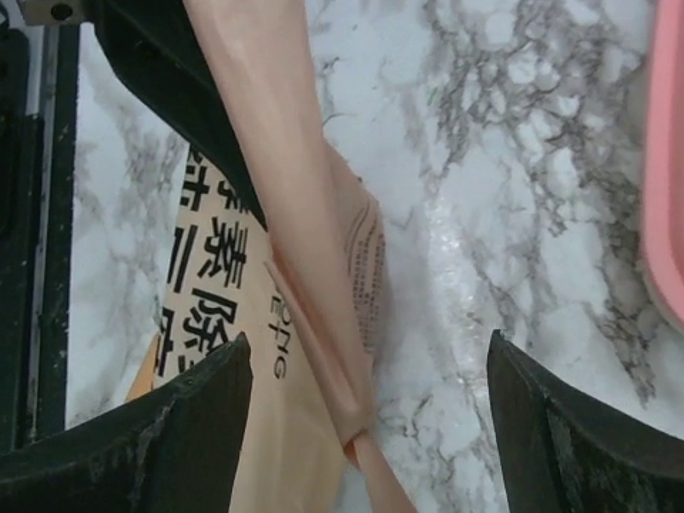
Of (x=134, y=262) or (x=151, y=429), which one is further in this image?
(x=134, y=262)

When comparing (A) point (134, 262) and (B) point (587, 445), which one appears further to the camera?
(A) point (134, 262)

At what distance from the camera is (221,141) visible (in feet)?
0.57

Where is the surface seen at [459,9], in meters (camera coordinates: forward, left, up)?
(0.453, -0.095, 0.200)

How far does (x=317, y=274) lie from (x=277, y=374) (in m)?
0.06

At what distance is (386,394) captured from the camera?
35.6cm

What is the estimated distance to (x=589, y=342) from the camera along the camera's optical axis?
1.124 feet

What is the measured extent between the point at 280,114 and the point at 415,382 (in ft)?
0.84

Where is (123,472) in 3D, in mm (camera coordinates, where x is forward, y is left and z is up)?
(79, 30, -30)

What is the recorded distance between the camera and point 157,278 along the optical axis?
1.369ft

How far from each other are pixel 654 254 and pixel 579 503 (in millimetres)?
240

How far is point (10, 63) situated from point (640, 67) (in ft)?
1.70

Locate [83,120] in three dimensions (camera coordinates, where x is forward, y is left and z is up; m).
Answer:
(0.482, 0.212, 0.111)

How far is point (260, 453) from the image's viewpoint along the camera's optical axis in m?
0.17

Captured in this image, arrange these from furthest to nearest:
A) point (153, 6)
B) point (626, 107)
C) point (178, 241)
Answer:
point (626, 107) > point (178, 241) > point (153, 6)

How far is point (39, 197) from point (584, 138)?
42.5 centimetres

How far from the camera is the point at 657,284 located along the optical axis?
0.882 ft

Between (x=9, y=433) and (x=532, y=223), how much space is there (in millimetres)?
388

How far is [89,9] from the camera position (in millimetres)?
178

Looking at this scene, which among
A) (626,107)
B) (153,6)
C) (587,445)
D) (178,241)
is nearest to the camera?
(587,445)

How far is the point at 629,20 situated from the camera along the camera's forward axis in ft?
1.38

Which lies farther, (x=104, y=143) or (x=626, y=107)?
(x=104, y=143)

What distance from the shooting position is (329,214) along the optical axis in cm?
13.4
